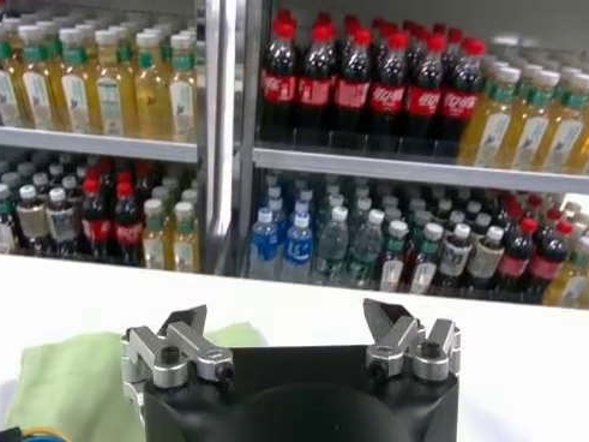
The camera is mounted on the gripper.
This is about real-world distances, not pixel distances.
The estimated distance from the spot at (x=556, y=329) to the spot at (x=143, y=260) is 85 cm.
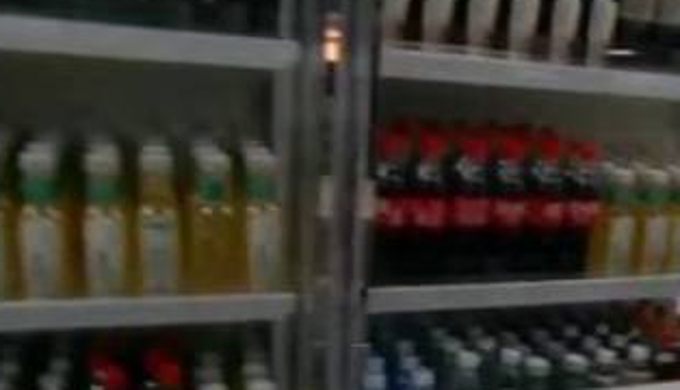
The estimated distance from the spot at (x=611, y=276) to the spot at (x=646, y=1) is 47 cm.
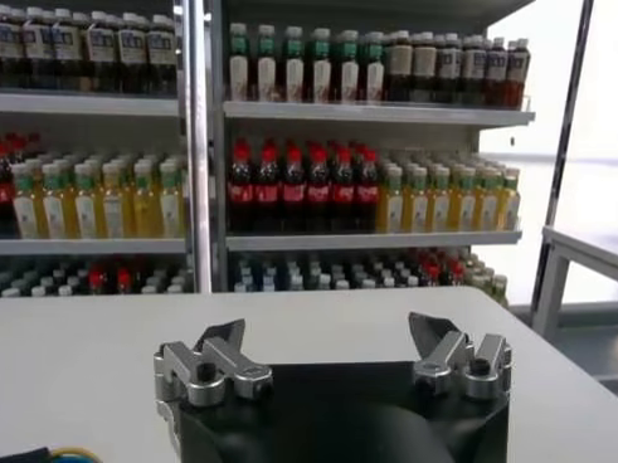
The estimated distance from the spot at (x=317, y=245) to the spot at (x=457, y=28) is 92 cm.
